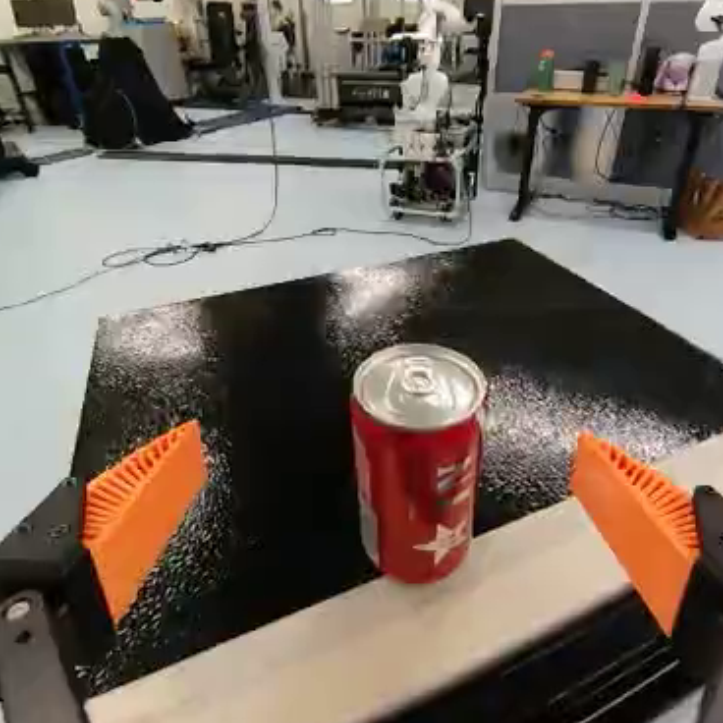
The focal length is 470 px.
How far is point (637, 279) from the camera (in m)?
2.33
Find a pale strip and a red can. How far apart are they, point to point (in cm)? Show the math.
Pale strip: pixel (317, 676), depth: about 19.8 cm
Red can: pixel (417, 466), depth: about 19.3 cm
Gap in the image plane: about 10.0 cm
Depth gap = 19.8 - 19.3 = 0.5 cm
Total distance = sqrt(gap in the image plane^2 + depth gap^2) = sqrt(10.0^2 + 0.5^2) = 10.0 cm
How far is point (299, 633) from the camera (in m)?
0.21
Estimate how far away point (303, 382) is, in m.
0.39
